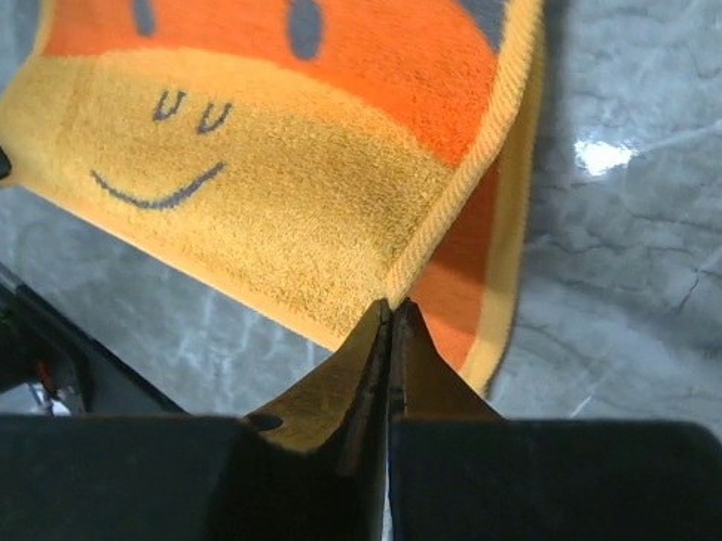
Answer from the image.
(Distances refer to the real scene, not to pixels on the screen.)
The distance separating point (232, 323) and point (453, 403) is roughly 23 cm.
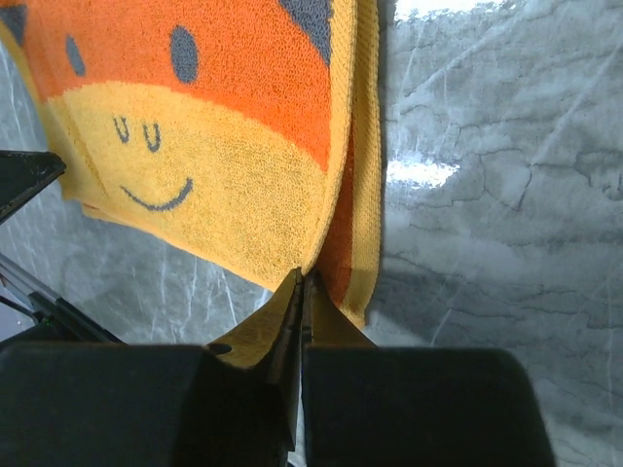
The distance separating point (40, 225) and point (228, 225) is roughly 33 cm.
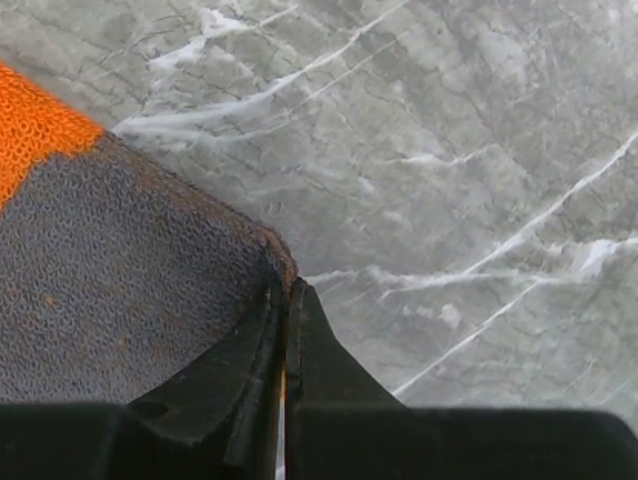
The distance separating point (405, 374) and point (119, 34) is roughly 12 cm.
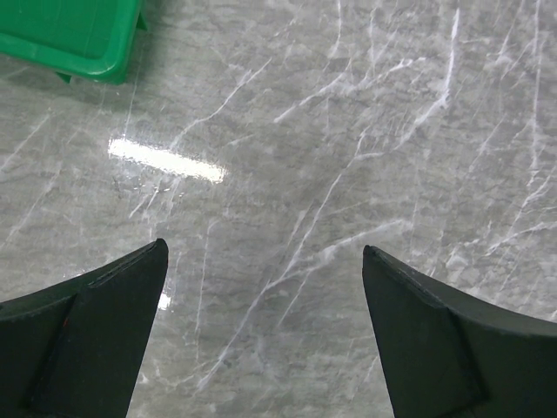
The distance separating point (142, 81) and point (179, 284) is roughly 17 cm.
